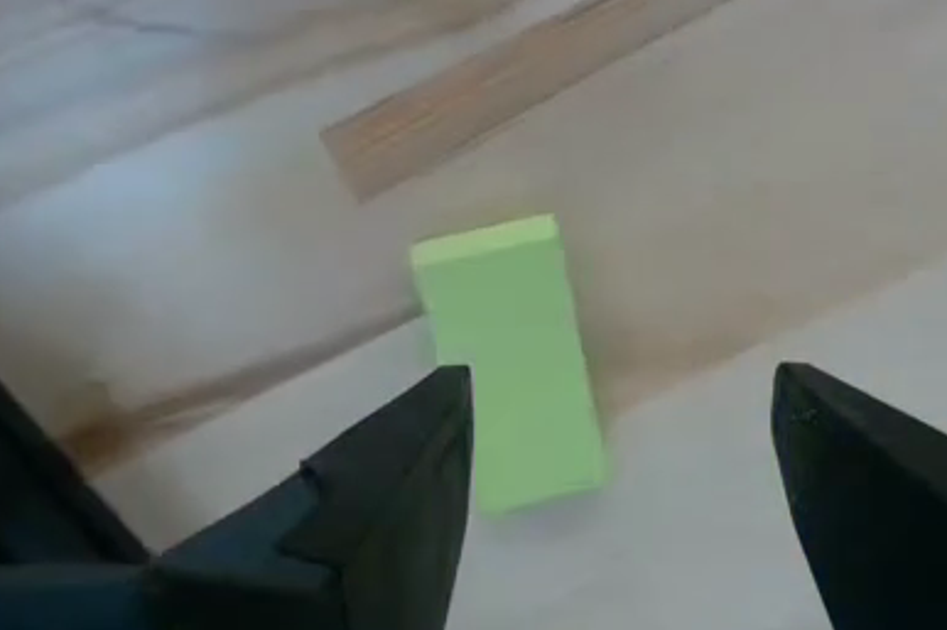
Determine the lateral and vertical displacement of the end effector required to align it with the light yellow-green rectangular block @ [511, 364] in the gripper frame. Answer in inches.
Left 0.8 inches, down 0.9 inches.
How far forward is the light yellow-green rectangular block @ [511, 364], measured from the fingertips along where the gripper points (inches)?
2.3 inches.
